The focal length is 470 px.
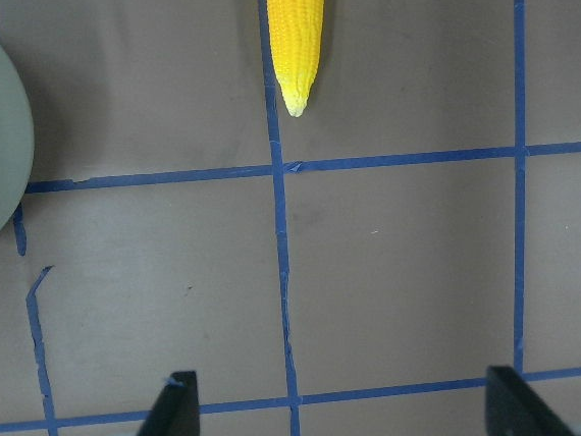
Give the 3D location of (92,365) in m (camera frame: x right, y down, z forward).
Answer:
(-0.195, 0.145, 0.474)

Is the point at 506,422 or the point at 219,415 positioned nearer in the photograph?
the point at 506,422

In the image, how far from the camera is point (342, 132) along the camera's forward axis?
444mm

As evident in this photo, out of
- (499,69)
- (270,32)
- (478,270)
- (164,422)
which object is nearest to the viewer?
(164,422)

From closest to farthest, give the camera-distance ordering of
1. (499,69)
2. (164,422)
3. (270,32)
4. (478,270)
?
(164,422) → (270,32) → (499,69) → (478,270)

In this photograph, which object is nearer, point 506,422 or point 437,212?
point 506,422

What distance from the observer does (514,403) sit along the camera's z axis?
4.89 inches

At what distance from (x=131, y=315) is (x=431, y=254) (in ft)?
0.985

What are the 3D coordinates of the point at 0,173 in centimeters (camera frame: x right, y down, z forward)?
(-24.4, -3.7, 40.3)

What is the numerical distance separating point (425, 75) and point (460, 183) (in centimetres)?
10.9

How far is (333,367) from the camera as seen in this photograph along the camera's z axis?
48.4 centimetres

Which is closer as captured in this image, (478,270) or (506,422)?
(506,422)

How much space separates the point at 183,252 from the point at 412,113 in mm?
255

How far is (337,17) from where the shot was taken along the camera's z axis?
42.6cm

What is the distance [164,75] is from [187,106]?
1.31 inches

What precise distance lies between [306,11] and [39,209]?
11.86 inches

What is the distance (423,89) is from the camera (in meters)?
0.440

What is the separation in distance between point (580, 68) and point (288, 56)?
283 millimetres

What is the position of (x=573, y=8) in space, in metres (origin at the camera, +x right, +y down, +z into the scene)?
(0.266, -0.197, 0.432)

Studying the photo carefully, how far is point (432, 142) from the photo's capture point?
44.9cm

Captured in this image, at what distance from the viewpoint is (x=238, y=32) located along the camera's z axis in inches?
16.76

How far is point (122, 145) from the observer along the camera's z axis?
43.9cm

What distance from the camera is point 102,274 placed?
459mm
